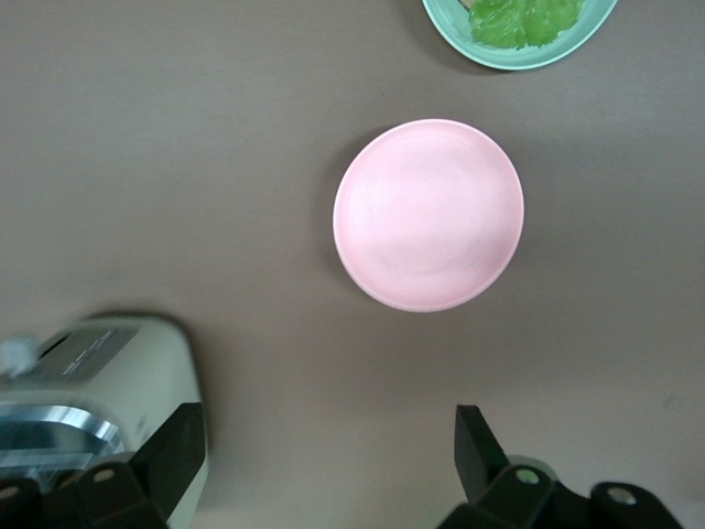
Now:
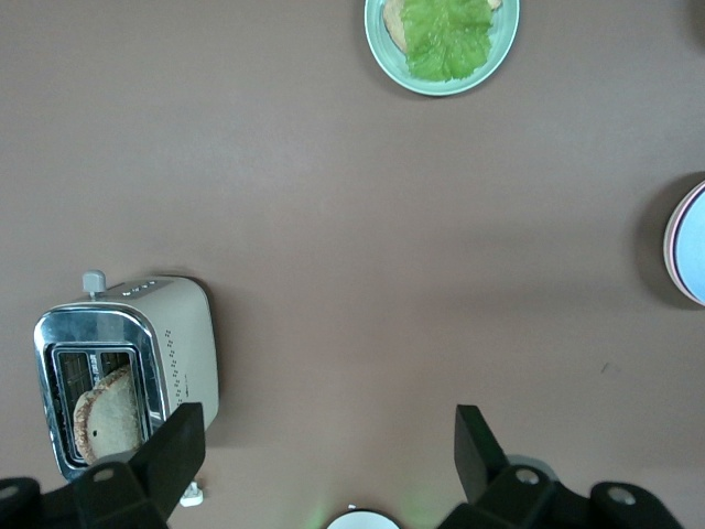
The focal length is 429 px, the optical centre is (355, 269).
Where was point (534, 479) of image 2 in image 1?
on the gripper
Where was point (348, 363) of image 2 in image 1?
[372, 409]
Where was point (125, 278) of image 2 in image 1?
[67, 320]
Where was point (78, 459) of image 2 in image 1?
out of view
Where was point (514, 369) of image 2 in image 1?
[568, 406]
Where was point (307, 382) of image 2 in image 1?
[320, 433]
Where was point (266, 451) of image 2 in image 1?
[268, 510]
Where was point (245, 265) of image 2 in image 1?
[236, 296]
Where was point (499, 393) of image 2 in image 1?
[548, 433]
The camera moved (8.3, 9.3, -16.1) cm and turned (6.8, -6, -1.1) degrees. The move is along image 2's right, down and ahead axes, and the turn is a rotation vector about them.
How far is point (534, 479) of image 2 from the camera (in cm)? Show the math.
Match in image 1: it moves with the camera, so can't triangulate
Depth by eye ≈ 10.4 cm
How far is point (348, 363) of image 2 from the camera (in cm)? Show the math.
Match in image 1: (372, 409)
Lens distortion: small
Corrected for the turn = (372, 409) rotated by (-6.8, 6, 1.1) degrees = (416, 470)
Shift in y = 470 − 363 = 107 px
Pixels from centre = 470 − 269 = 201 px
Depth = (focal length × move down − pixels from centre × move ahead) ÷ shift = (429 × 9.3 − 201 × (-16.1)) ÷ 107 = (3989.7 − (-3236.1)) ÷ 107 = 7225.8 ÷ 107 = 67.5 cm
